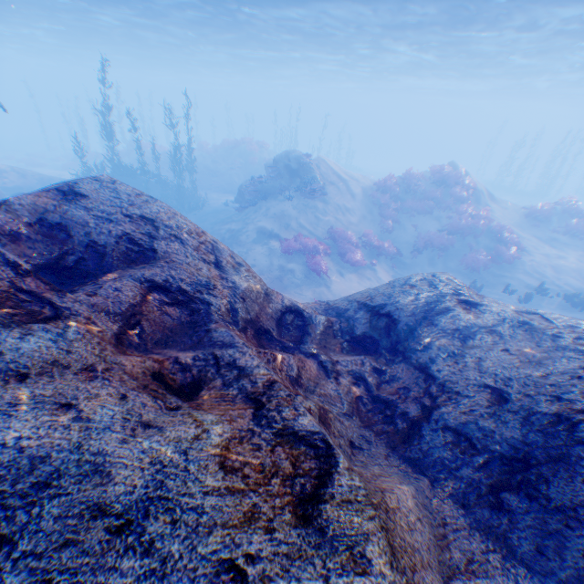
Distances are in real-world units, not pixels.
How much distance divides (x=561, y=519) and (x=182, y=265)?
506 cm

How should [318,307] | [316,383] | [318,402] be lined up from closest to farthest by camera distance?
[318,402]
[316,383]
[318,307]

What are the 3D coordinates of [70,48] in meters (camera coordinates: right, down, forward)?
(-29.63, -32.56, 39.09)

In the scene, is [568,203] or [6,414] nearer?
[6,414]

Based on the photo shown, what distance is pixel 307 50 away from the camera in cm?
2975

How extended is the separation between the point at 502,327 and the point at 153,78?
88.2 meters

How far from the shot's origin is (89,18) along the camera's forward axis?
2480cm

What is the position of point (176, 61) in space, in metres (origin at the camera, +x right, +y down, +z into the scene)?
(-16.76, -33.46, 42.41)

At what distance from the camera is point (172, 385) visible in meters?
2.95

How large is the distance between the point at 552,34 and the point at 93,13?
3399 centimetres

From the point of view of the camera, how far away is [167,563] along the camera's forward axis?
63.1 inches

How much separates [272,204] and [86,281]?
14.7 m

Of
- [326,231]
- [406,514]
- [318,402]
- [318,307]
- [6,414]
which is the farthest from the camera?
[326,231]

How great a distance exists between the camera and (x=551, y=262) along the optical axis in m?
15.9

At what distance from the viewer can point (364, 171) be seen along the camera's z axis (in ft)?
162

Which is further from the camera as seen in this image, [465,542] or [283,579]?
[465,542]

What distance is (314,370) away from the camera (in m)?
4.44

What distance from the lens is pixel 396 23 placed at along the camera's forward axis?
20.1m

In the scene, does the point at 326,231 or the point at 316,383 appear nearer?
the point at 316,383

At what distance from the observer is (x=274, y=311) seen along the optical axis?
5273 mm

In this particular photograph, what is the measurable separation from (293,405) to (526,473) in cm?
264

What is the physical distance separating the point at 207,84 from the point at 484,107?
68.3 meters

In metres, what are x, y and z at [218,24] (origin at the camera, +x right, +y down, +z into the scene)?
(-5.90, -21.53, 23.47)
